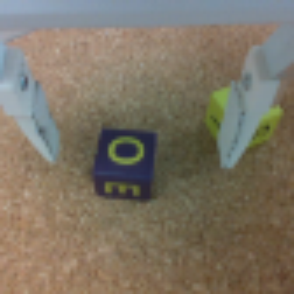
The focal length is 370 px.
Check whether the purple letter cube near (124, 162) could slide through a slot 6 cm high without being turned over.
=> yep
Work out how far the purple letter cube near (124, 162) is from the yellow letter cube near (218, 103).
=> I'd say 7.6 cm.
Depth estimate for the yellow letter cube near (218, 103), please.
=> Roughly 24.2 cm.
